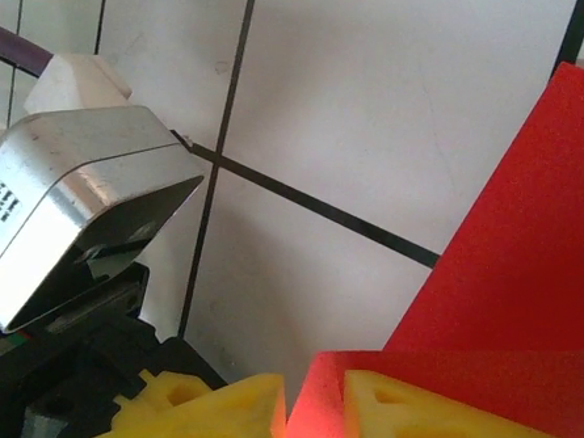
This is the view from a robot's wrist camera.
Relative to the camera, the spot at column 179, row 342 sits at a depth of 0.157 m.
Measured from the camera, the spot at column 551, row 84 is 0.102 m away.
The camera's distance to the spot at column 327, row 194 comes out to 0.145 m.
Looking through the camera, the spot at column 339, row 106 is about 0.142 m away.
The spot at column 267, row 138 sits 0.161 m from the camera.
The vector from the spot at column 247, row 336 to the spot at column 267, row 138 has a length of 0.065 m.
